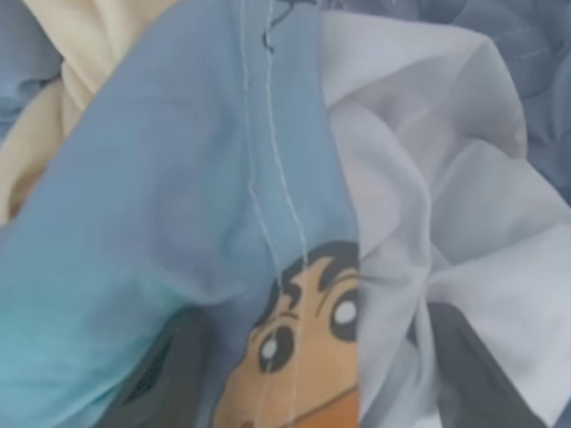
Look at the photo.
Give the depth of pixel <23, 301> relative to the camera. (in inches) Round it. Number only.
3
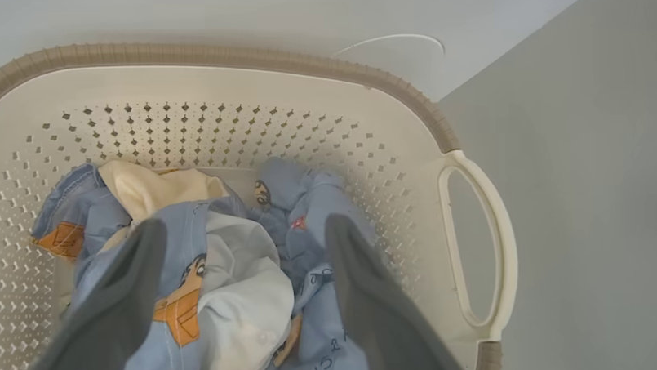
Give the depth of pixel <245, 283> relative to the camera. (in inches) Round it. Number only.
8
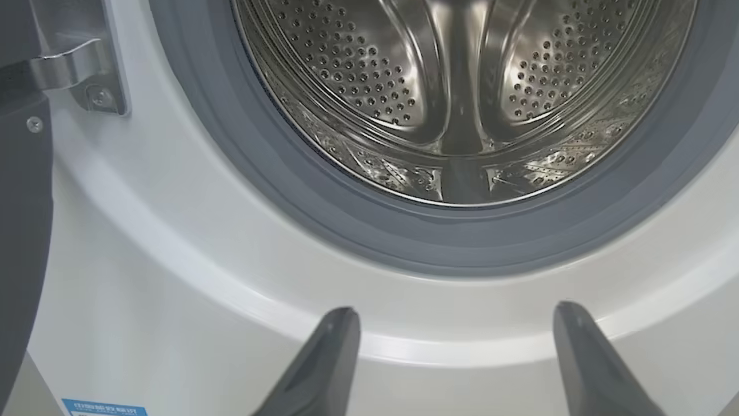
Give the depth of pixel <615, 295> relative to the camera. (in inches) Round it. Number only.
13
